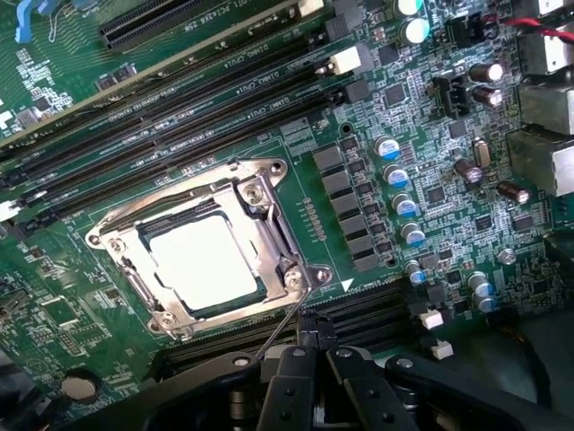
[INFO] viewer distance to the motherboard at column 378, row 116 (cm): 14
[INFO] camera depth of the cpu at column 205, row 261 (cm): 16
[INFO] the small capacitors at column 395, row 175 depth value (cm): 14
